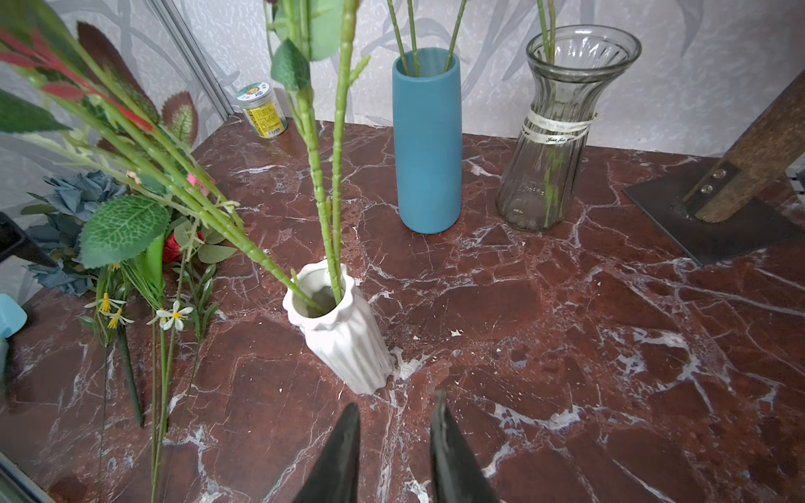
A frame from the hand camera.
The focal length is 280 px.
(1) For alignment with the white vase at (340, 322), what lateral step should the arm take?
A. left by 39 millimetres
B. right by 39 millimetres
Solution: A
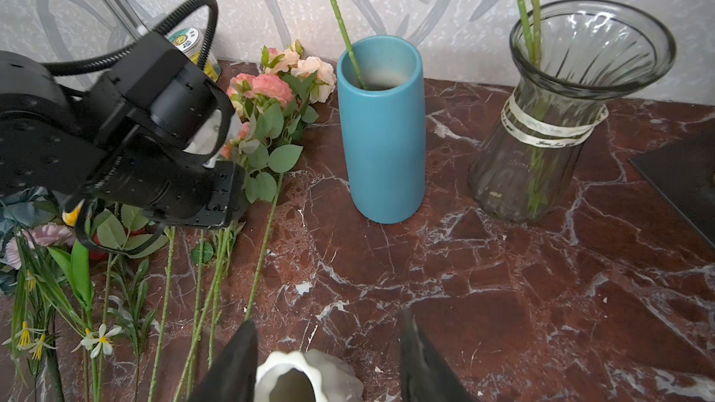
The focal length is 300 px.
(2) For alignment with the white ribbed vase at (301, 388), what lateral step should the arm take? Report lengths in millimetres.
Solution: Left by 17 millimetres.
